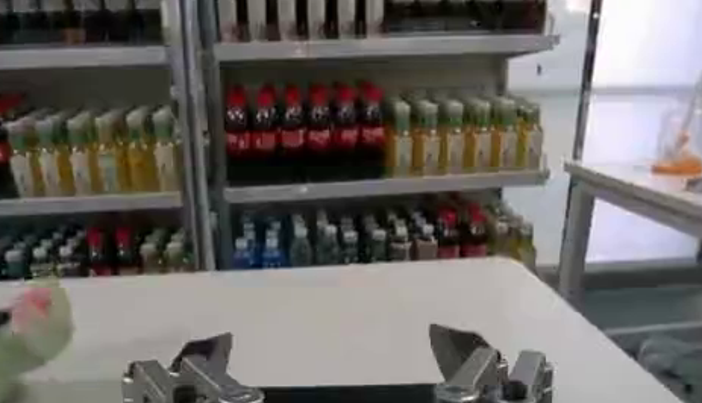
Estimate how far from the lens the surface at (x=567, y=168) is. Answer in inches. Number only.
50

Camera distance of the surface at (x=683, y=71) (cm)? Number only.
213

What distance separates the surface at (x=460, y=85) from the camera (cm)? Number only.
170

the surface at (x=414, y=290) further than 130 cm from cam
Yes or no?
no

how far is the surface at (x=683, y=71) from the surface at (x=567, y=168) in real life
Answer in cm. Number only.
125

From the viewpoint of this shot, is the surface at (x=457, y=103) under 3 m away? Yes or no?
yes

